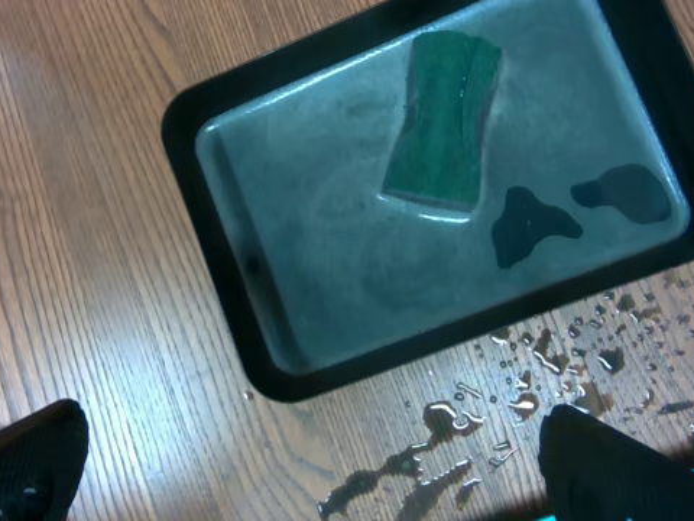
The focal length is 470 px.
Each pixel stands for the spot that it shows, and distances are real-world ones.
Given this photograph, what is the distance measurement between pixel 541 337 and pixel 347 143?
0.163 m

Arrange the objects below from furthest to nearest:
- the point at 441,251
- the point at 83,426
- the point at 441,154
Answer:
1. the point at 441,251
2. the point at 441,154
3. the point at 83,426

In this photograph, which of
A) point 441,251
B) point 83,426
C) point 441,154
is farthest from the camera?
point 441,251

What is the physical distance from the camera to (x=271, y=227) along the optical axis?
0.953 feet

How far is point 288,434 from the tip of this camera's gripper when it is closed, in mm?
212

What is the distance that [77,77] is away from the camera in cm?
31.0

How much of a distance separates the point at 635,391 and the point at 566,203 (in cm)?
11.4

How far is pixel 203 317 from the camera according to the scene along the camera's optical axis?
297 millimetres

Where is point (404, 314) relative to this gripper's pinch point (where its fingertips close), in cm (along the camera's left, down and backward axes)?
(-4.1, -0.2, -18.8)

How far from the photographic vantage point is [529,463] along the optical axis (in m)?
0.280

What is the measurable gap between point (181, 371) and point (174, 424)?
0.115 feet

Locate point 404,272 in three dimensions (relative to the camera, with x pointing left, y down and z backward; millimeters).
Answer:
(-33, 7, -284)

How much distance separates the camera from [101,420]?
0.299 metres

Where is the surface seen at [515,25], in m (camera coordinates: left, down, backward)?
(-0.099, -0.139, -0.284)

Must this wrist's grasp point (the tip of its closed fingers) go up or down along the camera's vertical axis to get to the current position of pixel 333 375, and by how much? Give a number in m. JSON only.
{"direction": "down", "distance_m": 0.034}

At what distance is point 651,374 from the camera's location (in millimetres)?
278

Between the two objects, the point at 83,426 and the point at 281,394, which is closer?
the point at 83,426

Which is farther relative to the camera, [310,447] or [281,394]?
[310,447]

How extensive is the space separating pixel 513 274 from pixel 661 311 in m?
0.085

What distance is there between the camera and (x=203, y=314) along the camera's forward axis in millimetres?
298

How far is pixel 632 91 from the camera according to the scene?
27.7 centimetres

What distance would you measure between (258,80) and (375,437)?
0.226m

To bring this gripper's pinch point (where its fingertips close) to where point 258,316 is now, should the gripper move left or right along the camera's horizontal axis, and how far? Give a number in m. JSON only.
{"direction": "left", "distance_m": 0.047}

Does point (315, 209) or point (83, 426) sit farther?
point (315, 209)

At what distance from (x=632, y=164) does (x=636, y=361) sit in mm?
112

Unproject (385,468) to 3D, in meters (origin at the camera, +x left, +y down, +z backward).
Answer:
(-0.023, 0.126, -0.286)

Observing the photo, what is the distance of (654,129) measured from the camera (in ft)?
0.903
